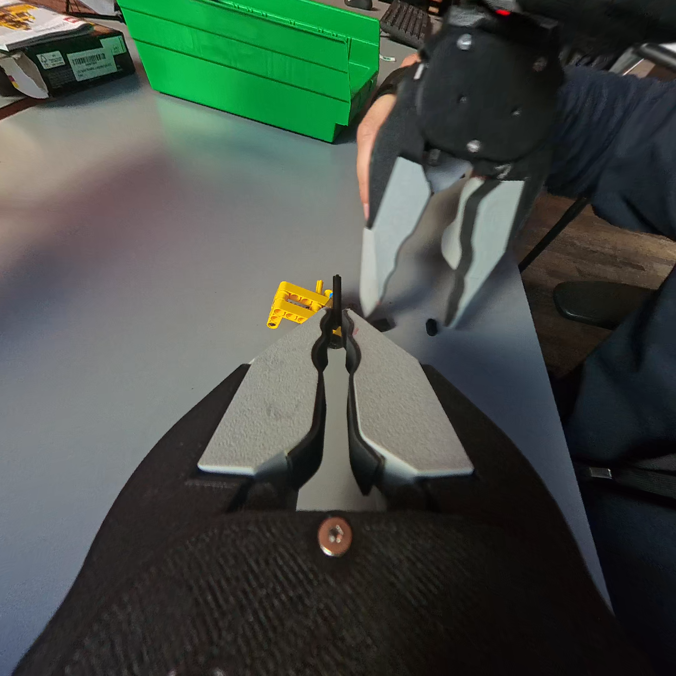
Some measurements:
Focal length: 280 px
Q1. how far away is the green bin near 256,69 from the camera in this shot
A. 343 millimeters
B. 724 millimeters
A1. A.

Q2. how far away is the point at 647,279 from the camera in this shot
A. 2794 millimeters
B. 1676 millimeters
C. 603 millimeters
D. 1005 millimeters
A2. B.

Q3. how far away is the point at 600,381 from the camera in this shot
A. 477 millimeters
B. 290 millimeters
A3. B.

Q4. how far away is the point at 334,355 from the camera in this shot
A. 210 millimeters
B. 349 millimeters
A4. A.

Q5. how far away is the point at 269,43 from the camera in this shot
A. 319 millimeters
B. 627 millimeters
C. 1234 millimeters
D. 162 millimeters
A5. A.

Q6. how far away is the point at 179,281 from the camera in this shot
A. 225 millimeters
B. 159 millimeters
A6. A.

